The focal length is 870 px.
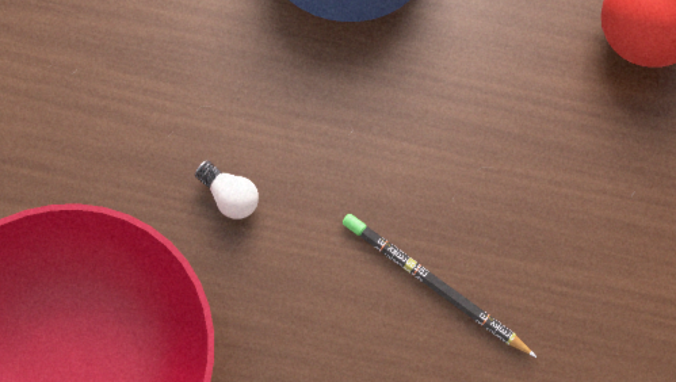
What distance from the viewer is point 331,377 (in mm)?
449

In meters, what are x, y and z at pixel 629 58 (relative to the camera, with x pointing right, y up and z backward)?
(0.168, 0.076, -0.495)

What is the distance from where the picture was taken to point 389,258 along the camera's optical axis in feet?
1.532

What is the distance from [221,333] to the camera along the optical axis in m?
0.454

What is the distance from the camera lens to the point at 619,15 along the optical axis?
0.480m

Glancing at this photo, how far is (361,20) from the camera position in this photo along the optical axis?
1.700 ft

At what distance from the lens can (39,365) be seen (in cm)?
44.2

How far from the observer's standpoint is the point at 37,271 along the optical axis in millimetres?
445

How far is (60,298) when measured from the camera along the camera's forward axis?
1.483 feet

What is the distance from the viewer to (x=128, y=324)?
17.70 inches
